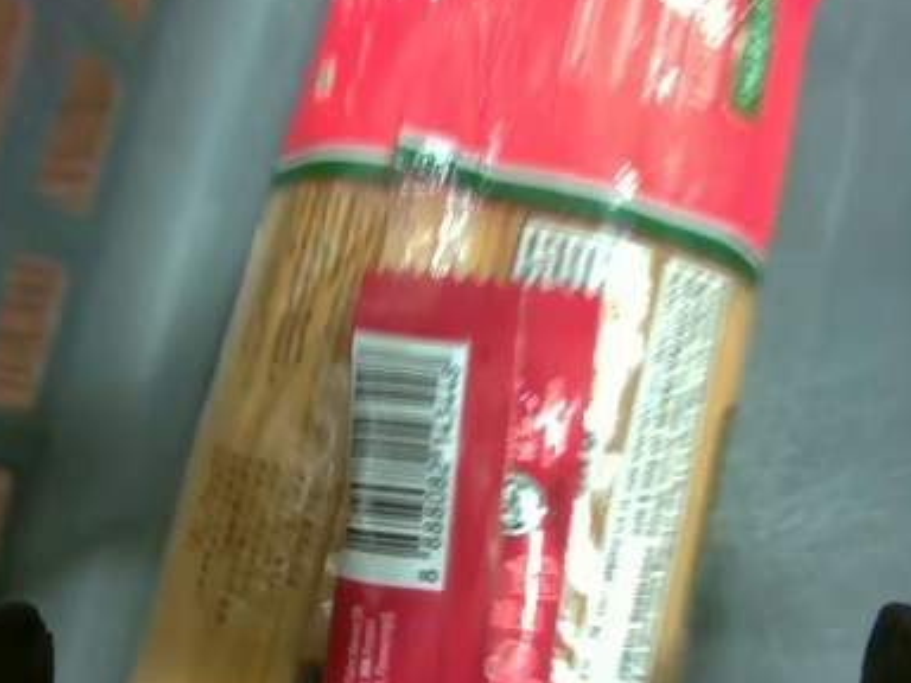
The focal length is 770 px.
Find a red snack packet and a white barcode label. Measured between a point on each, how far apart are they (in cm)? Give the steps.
Red snack packet: at (561, 316), depth: about 10.6 cm
White barcode label: at (406, 371), depth: about 10.6 cm
Gap across the image: about 2.2 cm
Depth gap = 10.6 - 10.6 = 0.0 cm
Total distance = sqrt(gap across the image^2 + depth gap^2) = sqrt(2.2^2 + 0.0^2) = 2.2 cm
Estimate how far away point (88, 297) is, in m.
0.137
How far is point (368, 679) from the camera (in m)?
0.100
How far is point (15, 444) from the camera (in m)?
0.129
